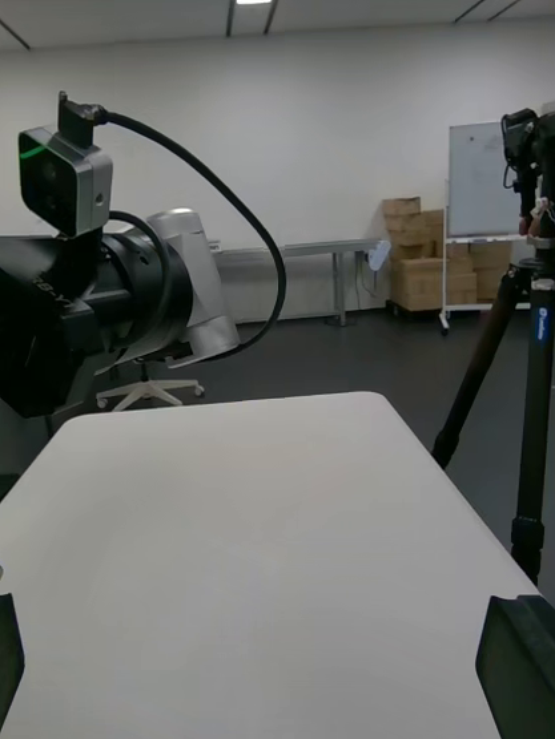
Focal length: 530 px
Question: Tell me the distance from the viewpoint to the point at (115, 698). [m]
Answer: Maybe 0.480 m.

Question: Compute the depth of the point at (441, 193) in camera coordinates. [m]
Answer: That's 5.128 m.

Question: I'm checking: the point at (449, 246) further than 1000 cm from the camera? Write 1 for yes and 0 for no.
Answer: 0

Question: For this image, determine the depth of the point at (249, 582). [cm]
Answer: 62.9 cm from the camera.

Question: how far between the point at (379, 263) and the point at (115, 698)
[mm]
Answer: Best guess: 4940 mm.

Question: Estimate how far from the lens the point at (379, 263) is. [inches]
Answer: 200.7 in.

